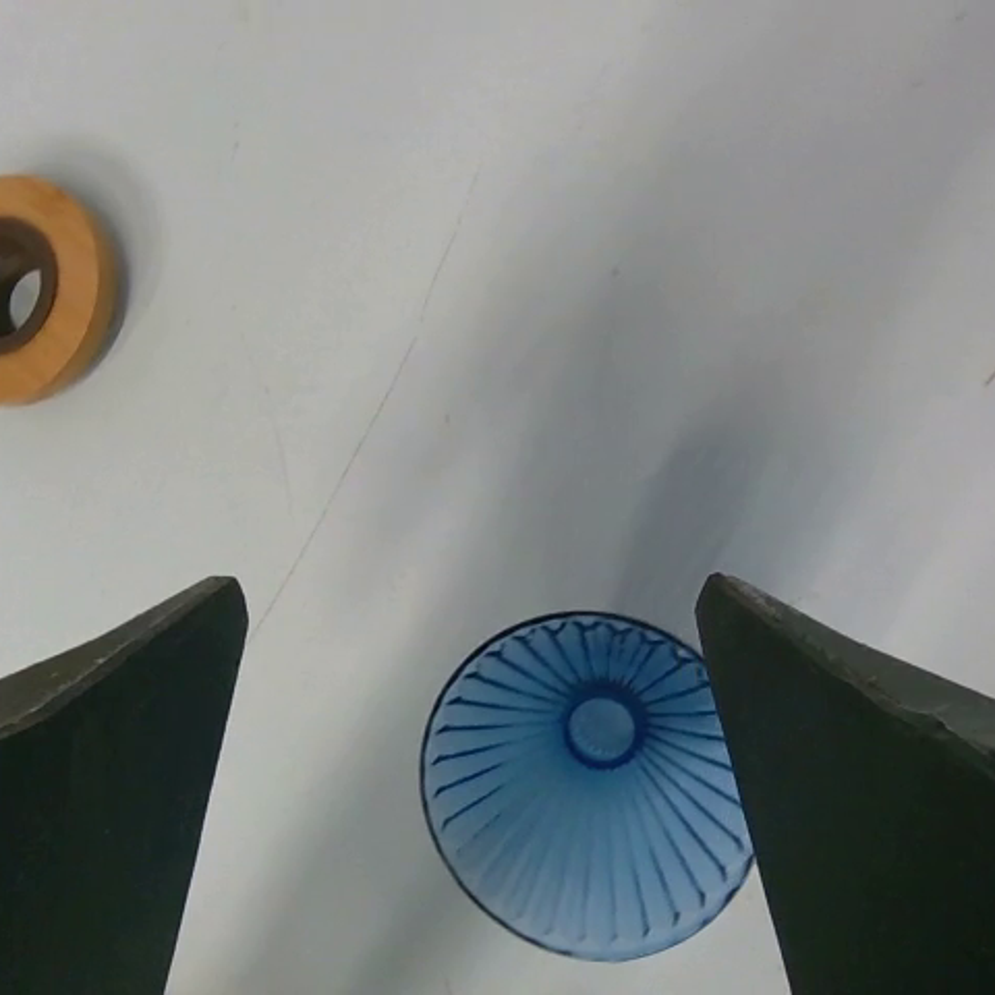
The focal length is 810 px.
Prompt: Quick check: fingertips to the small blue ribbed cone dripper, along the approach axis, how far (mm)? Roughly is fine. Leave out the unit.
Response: 7

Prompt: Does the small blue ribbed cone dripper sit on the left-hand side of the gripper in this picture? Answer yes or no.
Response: no

